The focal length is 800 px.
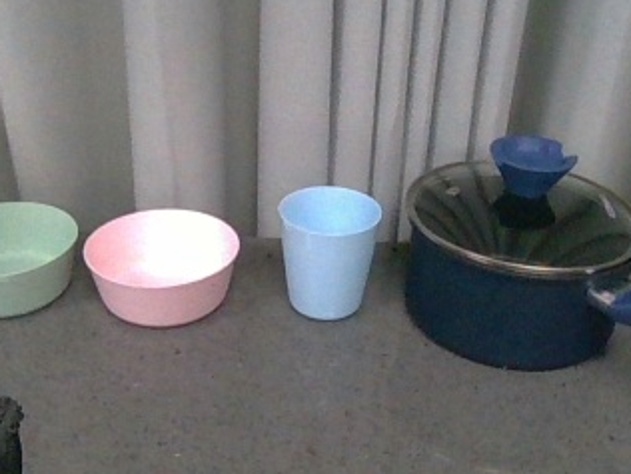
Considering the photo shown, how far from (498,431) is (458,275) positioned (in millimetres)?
105

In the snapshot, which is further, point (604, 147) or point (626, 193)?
point (626, 193)

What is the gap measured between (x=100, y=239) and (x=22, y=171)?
119mm

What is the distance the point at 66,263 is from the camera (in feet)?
1.975

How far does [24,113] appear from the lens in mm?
650

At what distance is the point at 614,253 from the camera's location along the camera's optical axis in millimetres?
532

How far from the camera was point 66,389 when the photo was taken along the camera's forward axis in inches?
20.40

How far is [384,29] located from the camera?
2.000ft

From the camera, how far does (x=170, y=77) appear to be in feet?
2.053

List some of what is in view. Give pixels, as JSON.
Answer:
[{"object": "glass lid", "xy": [528, 215]}]

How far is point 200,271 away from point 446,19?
27.2 centimetres

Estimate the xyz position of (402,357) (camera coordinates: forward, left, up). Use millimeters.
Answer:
(567, -61, -85)

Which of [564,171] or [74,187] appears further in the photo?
[74,187]

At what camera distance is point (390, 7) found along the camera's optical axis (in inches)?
23.60

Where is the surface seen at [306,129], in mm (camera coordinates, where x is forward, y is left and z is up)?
(655, 8, 88)

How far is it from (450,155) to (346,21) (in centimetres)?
14.3

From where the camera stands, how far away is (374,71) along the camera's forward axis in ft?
2.054

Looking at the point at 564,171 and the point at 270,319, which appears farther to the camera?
the point at 270,319
